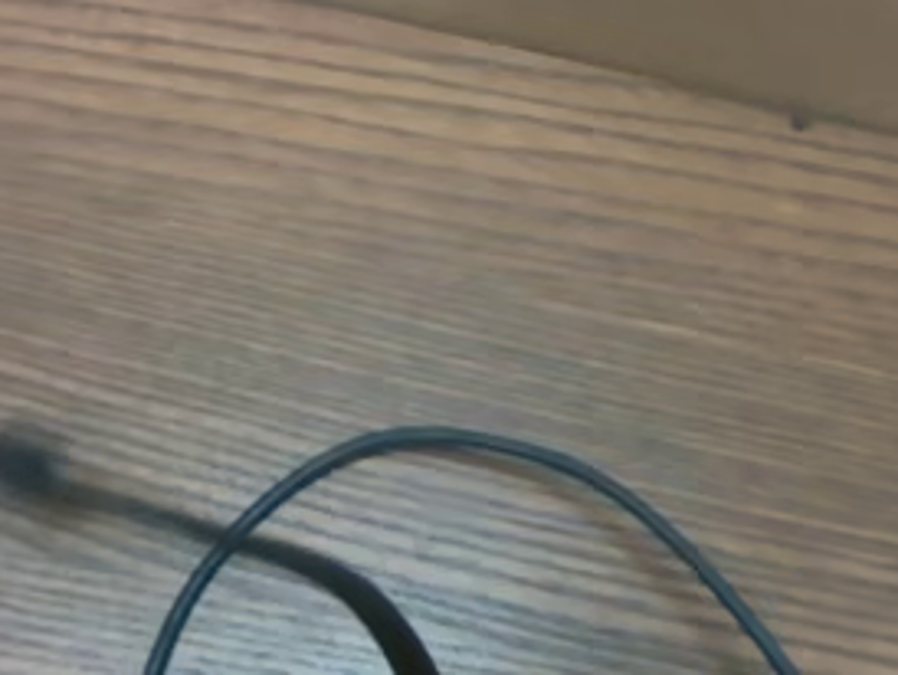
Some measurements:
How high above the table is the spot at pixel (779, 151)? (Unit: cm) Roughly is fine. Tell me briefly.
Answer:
It's 0 centimeters up.
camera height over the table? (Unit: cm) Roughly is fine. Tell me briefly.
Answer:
It's 24 centimeters up.
